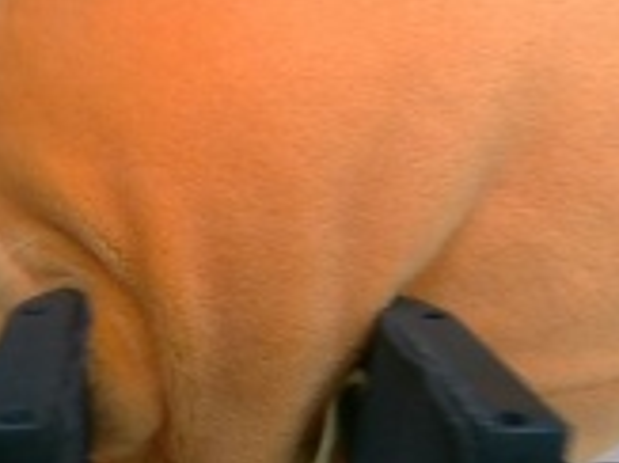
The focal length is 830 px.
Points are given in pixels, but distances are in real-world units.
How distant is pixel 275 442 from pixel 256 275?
2.1 centimetres

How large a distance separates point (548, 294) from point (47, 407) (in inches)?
2.37

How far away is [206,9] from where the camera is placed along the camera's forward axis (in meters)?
0.09

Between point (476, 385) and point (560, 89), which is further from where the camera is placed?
point (560, 89)

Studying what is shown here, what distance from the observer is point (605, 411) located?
0.12 metres

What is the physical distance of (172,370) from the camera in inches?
3.68

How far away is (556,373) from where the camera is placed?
106mm

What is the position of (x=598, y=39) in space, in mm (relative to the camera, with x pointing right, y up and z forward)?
(35, 24, 115)

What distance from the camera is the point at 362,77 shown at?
104 millimetres

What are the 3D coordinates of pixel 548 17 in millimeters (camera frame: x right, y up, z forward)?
(29, 26, 113)

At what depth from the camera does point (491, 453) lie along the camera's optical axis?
0.07 m

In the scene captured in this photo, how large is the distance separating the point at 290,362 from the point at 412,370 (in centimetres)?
1.5

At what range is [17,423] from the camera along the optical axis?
68 millimetres

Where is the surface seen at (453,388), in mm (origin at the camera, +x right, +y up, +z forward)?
(13, -15, 80)

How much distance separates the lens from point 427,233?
3.75 inches

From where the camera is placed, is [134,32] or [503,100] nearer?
[134,32]

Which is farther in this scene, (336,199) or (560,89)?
(560,89)

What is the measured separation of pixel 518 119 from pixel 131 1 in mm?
49

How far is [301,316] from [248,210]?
1.3cm

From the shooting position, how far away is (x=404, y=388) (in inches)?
3.42

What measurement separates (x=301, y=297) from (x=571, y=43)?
0.163ft
